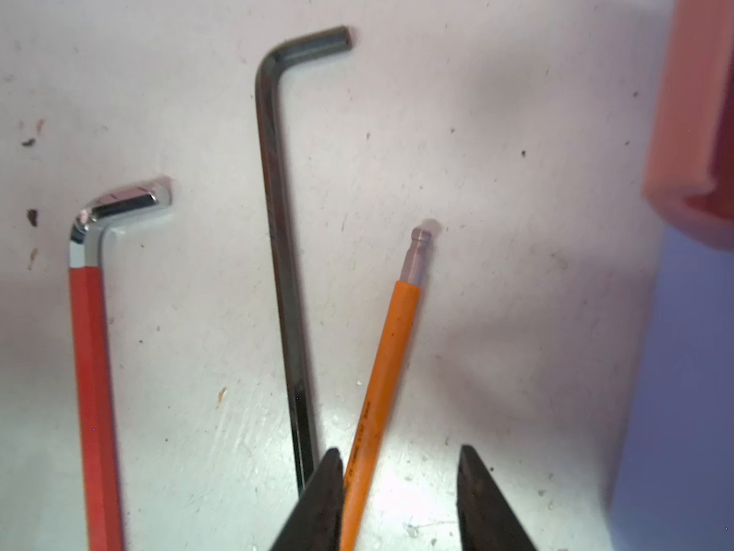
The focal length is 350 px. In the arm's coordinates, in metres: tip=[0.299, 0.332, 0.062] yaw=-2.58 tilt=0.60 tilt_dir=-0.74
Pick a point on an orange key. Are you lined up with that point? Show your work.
Orange key: pixel (389, 345)
Where the gripper would land if lowered straight down: (412, 414)
Offset right in the picture: about -0.007 m
Offset up in the picture: about 0.027 m
Picture right, in the arm's axes = (cos(yaw), sin(yaw)) = (cos(-2.58), sin(-2.58)) = (-0.846, -0.533)
Picture up, in the arm's axes = (-sin(yaw), cos(yaw)) = (0.533, -0.846)
Move = offset right * picture right + offset up * picture up = -0.007 * (-0.846, -0.533) + 0.027 * (0.533, -0.846) = (0.020, -0.019) m
Goal = tip + move = (0.299, 0.332) + (0.020, -0.019) = (0.319, 0.313) m
Length of the move = sqrt(0.020^2 + (-0.019)^2) = 0.028 m
Lined up (within 0.02 m)? 0.028 >= 0.02, so no
